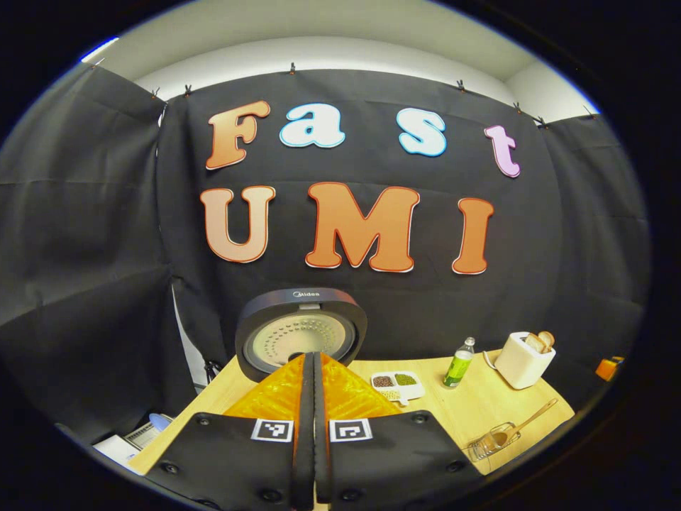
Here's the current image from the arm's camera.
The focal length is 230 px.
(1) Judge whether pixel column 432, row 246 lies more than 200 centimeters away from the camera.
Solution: no
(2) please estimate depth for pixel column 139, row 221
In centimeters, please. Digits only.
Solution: 63.3
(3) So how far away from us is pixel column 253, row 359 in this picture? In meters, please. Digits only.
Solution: 0.349
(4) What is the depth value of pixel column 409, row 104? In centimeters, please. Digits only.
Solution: 67.0
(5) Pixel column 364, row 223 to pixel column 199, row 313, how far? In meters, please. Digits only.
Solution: 0.880
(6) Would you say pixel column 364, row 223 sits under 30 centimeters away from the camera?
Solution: no
